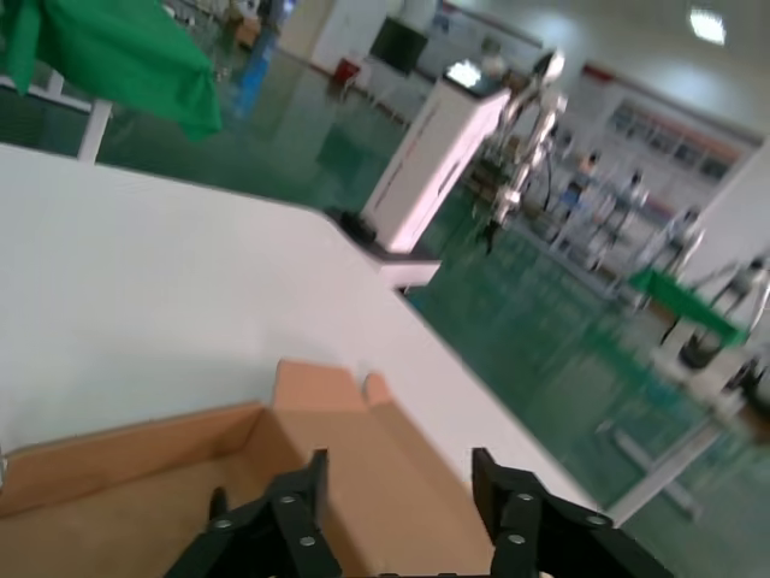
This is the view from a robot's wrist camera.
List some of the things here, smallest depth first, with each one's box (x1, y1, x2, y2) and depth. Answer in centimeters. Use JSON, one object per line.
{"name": "open cardboard box", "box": [0, 361, 492, 578], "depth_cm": 30.9}
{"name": "green cloth", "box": [2, 0, 221, 137], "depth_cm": 142.0}
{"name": "white robot pedestal", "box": [330, 63, 510, 288], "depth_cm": 175.9}
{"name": "green cloth", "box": [629, 270, 748, 347], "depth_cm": 355.3}
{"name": "black monitor", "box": [371, 18, 428, 75], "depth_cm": 482.0}

